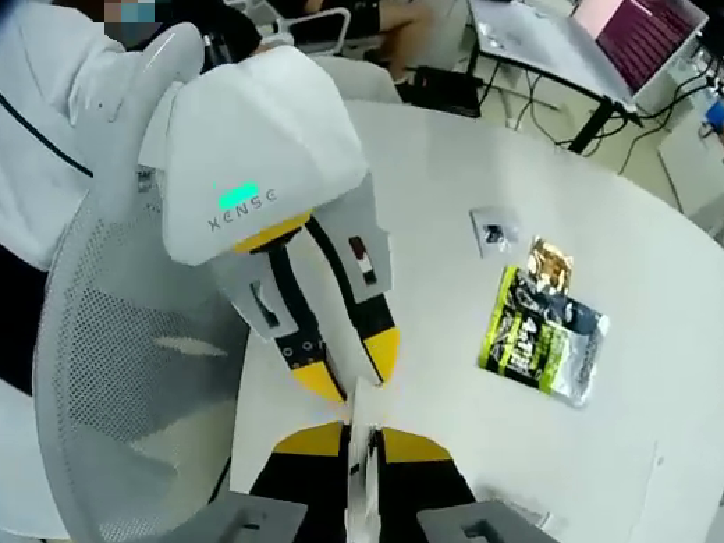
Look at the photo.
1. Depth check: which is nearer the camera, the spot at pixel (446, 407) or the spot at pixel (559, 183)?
The spot at pixel (446, 407)
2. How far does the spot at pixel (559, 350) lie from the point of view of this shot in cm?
26.3 centimetres
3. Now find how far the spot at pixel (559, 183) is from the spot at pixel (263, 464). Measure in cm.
51.3 centimetres
